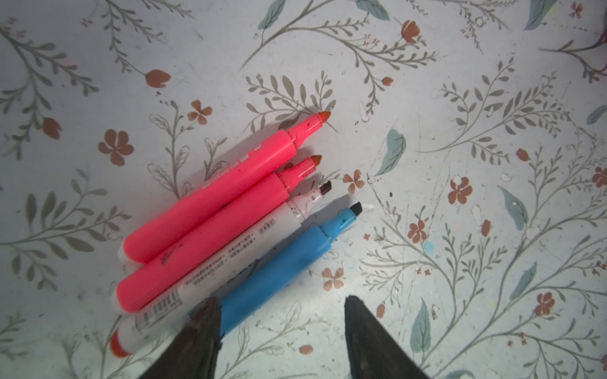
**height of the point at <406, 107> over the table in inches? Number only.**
0.0

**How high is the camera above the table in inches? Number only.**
4.7

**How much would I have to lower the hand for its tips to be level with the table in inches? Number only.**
1.1

